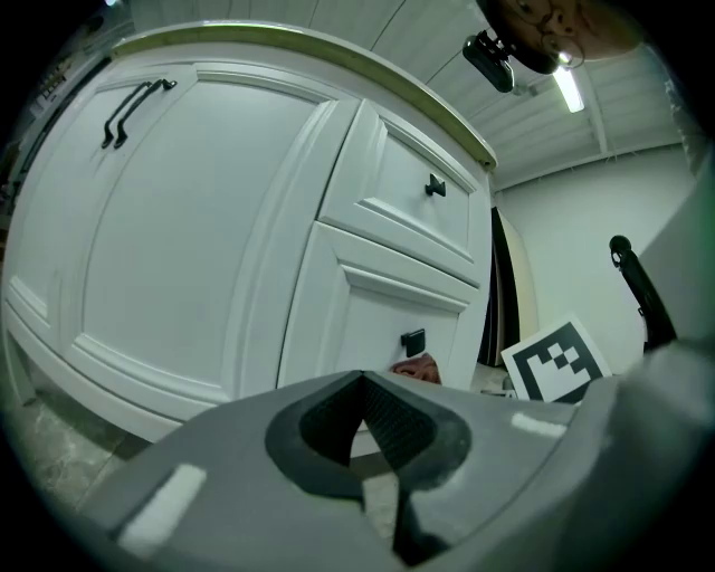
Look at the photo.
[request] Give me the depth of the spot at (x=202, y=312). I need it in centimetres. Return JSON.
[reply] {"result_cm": 11.3}
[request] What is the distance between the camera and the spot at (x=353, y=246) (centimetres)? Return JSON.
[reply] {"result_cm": 16.5}
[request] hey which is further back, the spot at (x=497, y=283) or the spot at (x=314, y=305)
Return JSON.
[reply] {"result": "spot at (x=497, y=283)"}
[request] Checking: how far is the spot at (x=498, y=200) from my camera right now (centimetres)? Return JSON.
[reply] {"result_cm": 209.0}
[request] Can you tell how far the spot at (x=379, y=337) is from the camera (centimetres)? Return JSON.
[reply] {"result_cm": 18.3}
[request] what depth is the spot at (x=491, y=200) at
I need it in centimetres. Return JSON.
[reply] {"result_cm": 210.2}
